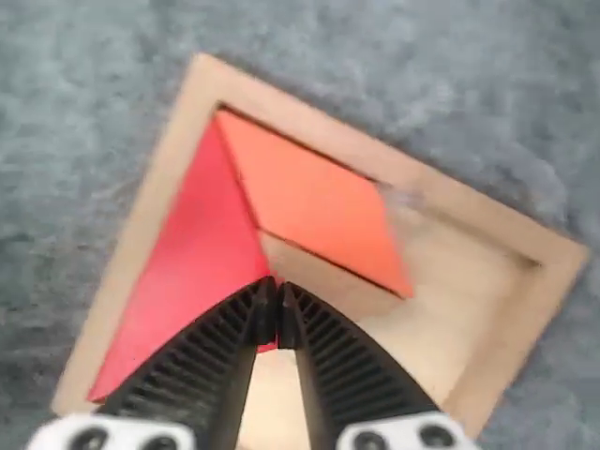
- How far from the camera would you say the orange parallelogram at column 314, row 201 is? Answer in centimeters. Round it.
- 13cm
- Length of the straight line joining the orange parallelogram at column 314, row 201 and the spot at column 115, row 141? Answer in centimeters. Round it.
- 6cm
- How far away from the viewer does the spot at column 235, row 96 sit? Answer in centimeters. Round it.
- 12cm
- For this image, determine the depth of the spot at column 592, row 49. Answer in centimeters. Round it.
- 12cm
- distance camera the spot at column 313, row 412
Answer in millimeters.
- 87mm
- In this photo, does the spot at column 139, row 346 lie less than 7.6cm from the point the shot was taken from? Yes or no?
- no
